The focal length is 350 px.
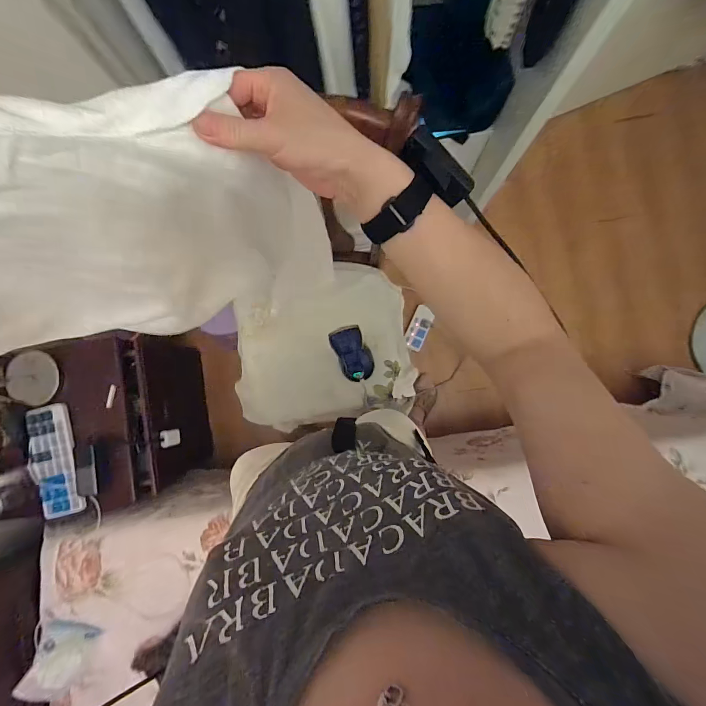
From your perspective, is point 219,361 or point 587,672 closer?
point 587,672

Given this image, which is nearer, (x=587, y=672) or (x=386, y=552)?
(x=587, y=672)

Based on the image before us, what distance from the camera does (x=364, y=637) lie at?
188 mm

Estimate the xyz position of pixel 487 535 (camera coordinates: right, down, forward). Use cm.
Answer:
(8.6, 11.7, 22.4)

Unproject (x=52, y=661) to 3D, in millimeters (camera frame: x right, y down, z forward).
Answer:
(-738, 759, 859)

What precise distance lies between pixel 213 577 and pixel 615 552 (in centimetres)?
28.0

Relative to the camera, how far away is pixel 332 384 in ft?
3.022

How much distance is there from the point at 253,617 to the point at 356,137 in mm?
338

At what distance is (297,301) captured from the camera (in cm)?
91.9

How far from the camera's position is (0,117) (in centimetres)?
17.8

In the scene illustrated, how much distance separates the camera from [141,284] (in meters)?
0.361

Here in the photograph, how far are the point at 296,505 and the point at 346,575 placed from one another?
9.6 cm

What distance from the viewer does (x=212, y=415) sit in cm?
147.9

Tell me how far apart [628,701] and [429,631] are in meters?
0.082

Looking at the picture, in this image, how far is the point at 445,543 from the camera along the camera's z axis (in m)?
0.229

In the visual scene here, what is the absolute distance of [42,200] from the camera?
8.78 inches

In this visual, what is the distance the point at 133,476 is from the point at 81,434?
178 millimetres

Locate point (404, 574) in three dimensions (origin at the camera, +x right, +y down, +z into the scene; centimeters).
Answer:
(3.3, 14.0, 22.1)

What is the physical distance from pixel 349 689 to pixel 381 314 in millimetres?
788

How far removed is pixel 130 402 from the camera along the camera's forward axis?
3.259ft

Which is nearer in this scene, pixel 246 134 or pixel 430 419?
pixel 246 134

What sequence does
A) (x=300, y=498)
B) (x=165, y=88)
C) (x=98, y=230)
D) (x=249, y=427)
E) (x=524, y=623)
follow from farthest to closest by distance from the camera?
1. (x=249, y=427)
2. (x=300, y=498)
3. (x=98, y=230)
4. (x=165, y=88)
5. (x=524, y=623)

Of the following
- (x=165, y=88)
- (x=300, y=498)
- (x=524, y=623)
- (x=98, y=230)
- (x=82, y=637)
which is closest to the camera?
(x=524, y=623)
